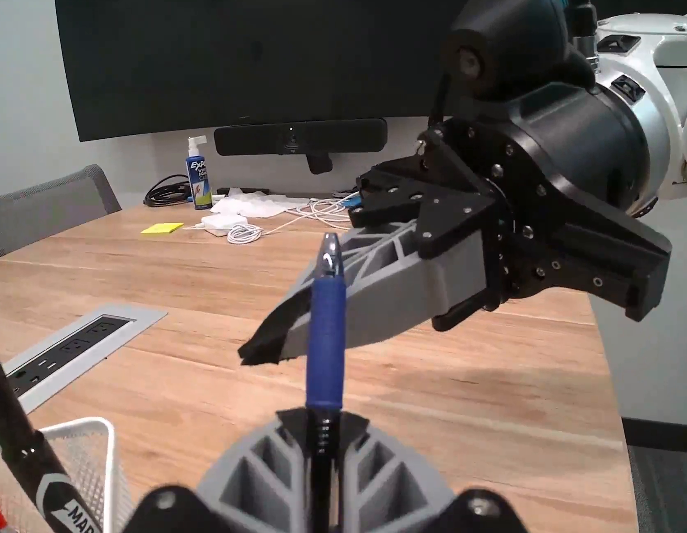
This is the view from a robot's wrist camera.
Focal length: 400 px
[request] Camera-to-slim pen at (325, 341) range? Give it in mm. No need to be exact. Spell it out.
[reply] one hundred eighteen millimetres
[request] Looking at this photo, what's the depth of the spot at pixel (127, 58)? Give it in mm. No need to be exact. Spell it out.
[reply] one thousand ninety-seven millimetres
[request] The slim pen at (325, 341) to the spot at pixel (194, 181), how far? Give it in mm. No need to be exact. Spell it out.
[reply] one thousand sixty-four millimetres
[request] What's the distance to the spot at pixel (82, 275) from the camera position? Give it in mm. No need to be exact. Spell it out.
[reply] six hundred sixty millimetres
